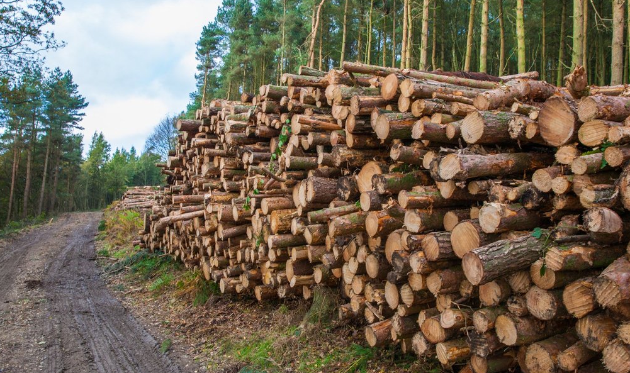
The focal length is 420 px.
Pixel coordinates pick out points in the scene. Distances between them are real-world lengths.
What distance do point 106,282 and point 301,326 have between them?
21.4 feet

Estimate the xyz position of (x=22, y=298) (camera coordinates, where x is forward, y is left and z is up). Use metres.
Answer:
(8.79, 5.86, -2.24)

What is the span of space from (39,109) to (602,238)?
45464 mm

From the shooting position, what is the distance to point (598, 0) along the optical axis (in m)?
19.8

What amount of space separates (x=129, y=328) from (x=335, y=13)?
80.6 ft

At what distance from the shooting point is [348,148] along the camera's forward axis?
525 centimetres

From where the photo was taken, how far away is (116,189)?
62345mm

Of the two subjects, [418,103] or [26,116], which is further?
[26,116]

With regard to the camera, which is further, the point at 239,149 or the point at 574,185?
the point at 239,149

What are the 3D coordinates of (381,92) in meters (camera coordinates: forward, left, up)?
(4.95, -0.79, 1.11)

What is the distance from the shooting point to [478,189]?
3.72m

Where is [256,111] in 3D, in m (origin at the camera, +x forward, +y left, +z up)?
(7.23, 0.99, 1.27)

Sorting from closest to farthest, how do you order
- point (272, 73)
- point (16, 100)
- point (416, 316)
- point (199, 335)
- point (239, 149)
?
1. point (416, 316)
2. point (199, 335)
3. point (239, 149)
4. point (16, 100)
5. point (272, 73)

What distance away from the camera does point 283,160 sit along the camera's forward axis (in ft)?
20.3

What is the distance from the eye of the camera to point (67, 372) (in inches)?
214

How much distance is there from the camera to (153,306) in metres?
8.13

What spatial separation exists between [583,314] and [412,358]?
7.11ft

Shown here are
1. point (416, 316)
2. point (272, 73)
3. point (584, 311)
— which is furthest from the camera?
point (272, 73)

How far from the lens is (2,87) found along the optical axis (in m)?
18.4

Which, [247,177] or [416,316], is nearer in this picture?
[416,316]

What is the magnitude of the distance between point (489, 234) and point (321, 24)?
87.5 ft

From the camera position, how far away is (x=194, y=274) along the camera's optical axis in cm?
852

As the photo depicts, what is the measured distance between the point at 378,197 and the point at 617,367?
2496 mm
